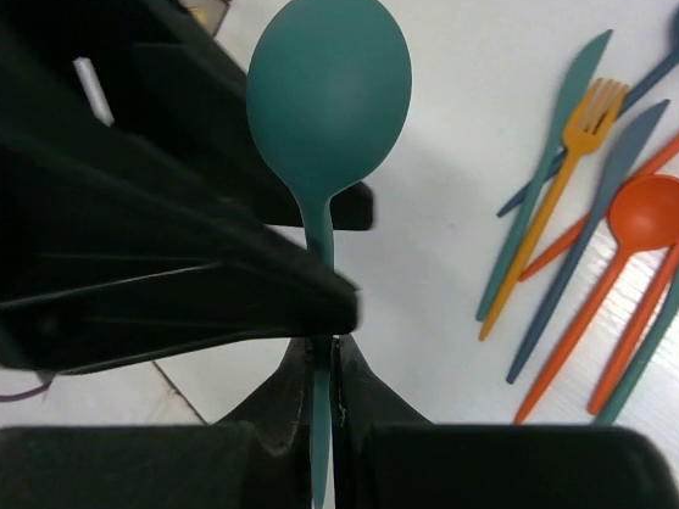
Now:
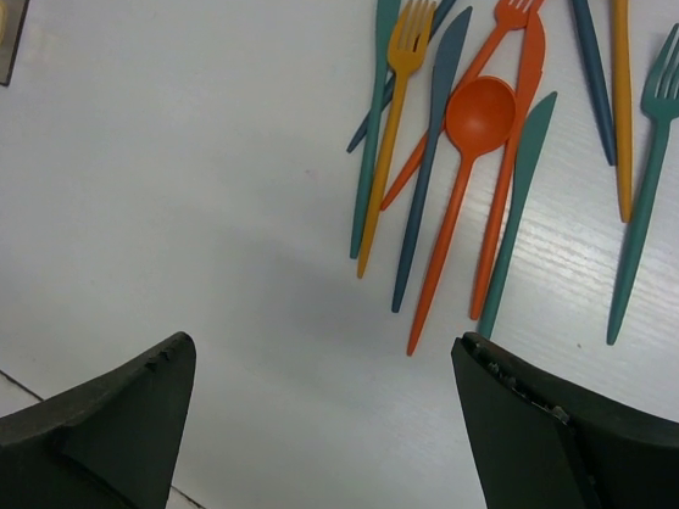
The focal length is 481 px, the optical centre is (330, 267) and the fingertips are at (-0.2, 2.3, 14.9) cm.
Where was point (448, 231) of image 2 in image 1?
[585, 319]
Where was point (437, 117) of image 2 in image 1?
[602, 203]
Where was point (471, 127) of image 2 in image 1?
[636, 222]
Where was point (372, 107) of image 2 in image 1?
[534, 178]
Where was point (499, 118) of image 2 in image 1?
[670, 220]
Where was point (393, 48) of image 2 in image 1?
[571, 125]
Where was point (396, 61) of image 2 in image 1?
[572, 139]
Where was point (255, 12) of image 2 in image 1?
[434, 62]
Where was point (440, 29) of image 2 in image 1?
[627, 116]
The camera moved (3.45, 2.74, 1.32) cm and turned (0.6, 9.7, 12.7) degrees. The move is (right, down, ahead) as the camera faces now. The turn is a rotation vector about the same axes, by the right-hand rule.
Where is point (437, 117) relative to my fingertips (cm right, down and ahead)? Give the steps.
In image 1: (602, 203)
Lens distortion: small
Without the rotation = (602, 203) rotated by (-0.6, -9.7, -12.7) degrees = (485, 167)
Shift in y = 167 - 117 = 50 px
Pixels from centre = 167 - 267 = -100 px
Depth = (focal length * move down - pixels from centre * move ahead) / shift = (481 * 2.74 - (-100) * 1.32) / 50 = (1317.94 - (-132)) / 50 = 1449.94 / 50 = 29.0 cm
Right of the camera = (x - centre x) * depth / focal length = (437 - 330) * 29.0 / 481 = 6.5 cm
Down from the camera = (y - centre y) * depth / focal length = (117 - 267) * 29.0 / 481 = -9.0 cm
From the fingertips = (right, down, depth) - fingertips = (6.5, -9.0, 29.0) - (-0.2, 2.3, 14.9) = (6.7, -11.3, 14.1) cm
Is that point where the fingertips would close? no
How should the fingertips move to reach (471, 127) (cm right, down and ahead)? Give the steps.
In image 1: (636, 222)
Lens distortion: small
Without the rotation = (636, 222) rotated by (-0.6, -9.7, -12.7) degrees = (517, 178)
Shift in y = 178 - 127 = 51 px
Pixels from centre = 178 - 267 = -89 px
Depth = (focal length * move down - pixels from centre * move ahead) / shift = (481 * 2.74 - (-89) * 1.32) / 51 = (1317.94 - (-117.48)) / 51 = 1435.42 / 51 = 28.1 cm
Right of the camera = (x - centre x) * depth / focal length = (471 - 330) * 28.1 / 481 = 8.2 cm
Down from the camera = (y - centre y) * depth / focal length = (127 - 267) * 28.1 / 481 = -8.2 cm
From the fingertips = (right, down, depth) - fingertips = (8.2, -8.2, 28.1) - (-0.2, 2.3, 14.9) = (8.4, -10.5, 13.2) cm
Is that point where the fingertips would close? no
